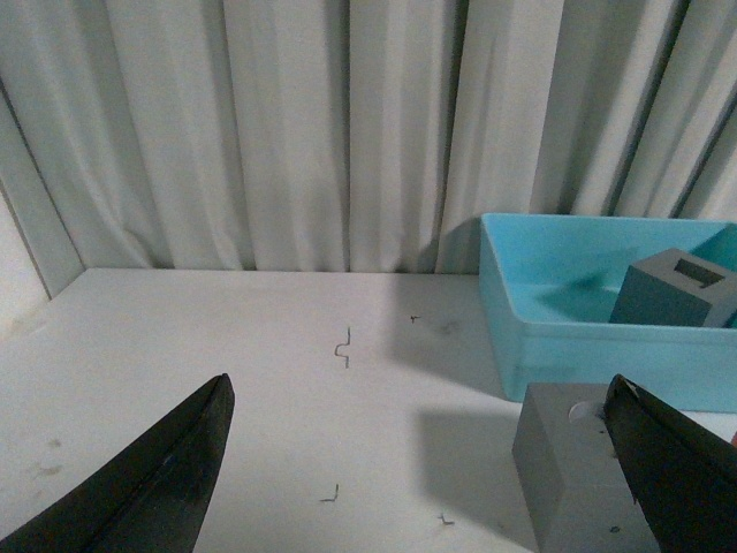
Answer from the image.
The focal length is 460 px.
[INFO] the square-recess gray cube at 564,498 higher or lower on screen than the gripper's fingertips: lower
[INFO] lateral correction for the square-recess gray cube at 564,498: 115 millimeters right
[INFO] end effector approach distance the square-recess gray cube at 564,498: 103 millimeters
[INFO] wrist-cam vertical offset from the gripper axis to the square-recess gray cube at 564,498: 191 millimeters down
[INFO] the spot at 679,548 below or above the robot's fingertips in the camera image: below
